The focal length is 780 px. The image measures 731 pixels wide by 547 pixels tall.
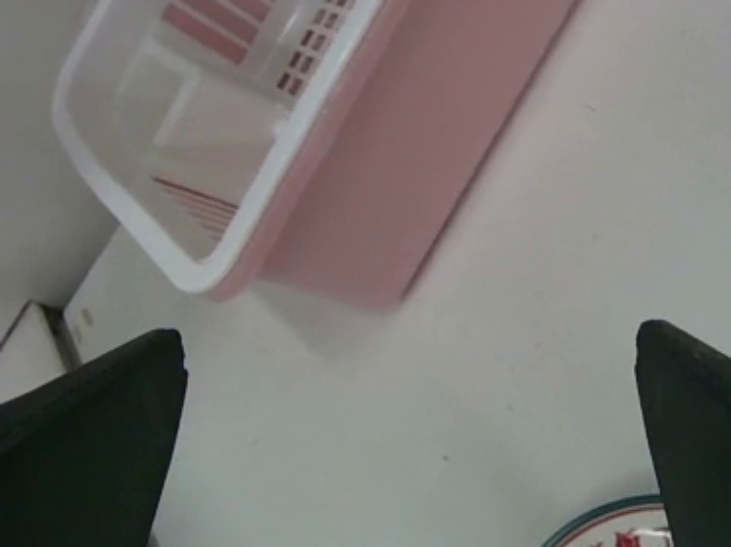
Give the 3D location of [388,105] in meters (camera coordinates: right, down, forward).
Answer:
(0.012, -0.086, 0.398)

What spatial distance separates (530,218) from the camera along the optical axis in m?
0.44

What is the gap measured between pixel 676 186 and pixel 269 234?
20.6 centimetres

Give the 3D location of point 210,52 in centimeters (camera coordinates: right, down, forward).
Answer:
(-12.2, -17.5, 62.1)

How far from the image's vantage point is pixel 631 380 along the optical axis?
1.225 ft

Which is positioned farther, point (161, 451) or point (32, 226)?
point (32, 226)

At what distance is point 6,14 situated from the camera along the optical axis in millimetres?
689

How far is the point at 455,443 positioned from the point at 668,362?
1.050 ft

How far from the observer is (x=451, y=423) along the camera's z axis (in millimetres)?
440

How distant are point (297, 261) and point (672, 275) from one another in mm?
190

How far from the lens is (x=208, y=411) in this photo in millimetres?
597

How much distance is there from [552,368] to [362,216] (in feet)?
0.42

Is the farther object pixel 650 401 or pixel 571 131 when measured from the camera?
pixel 571 131

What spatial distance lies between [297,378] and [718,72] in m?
0.33

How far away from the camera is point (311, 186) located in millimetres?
391

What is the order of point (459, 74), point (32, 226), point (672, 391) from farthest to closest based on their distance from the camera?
point (32, 226), point (459, 74), point (672, 391)

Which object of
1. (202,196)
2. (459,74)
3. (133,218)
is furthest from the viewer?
(202,196)

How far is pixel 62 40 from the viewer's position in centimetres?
72.1

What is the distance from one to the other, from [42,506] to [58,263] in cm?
78.9

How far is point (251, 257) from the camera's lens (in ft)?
1.24

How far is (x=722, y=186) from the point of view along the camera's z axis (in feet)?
1.21

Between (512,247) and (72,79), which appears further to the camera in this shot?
(72,79)

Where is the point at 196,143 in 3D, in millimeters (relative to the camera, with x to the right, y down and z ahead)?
(-116, -90, 547)
